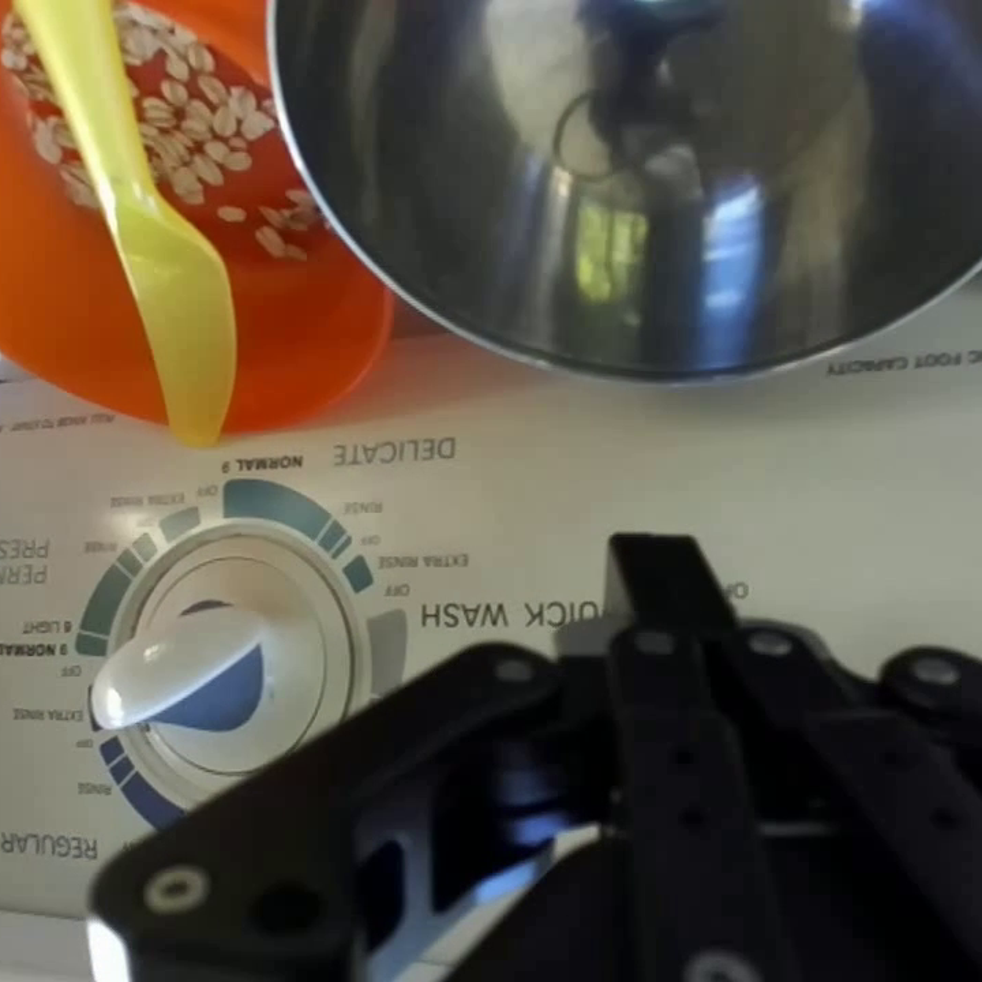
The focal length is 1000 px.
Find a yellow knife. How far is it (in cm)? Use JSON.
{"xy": [173, 300], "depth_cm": 21.6}
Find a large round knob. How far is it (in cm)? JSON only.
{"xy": [187, 667], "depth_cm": 21.7}
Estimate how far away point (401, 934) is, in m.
0.10
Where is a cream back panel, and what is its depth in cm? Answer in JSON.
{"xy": [925, 531], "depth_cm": 20.0}
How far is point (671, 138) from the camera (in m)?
0.17
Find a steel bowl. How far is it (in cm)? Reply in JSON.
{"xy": [719, 205], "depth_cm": 17.9}
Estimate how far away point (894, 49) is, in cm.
15.7
